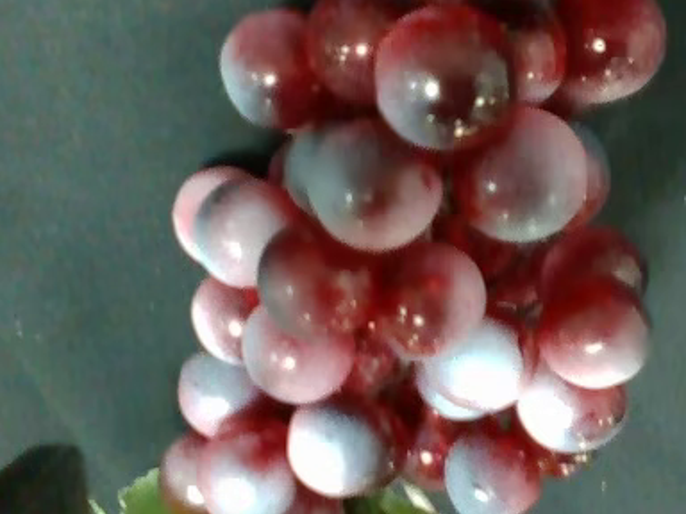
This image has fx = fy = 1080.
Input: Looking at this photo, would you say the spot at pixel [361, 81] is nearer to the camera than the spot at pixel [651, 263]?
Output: Yep.
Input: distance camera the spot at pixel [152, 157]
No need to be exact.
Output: 203 mm.
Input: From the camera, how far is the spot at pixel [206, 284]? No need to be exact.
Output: 194 mm.
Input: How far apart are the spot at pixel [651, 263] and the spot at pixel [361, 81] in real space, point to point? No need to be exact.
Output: 101 mm.
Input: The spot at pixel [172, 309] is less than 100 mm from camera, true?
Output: Nope.
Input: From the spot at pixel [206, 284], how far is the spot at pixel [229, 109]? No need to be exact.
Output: 33 mm.
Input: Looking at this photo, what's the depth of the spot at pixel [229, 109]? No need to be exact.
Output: 199 mm.
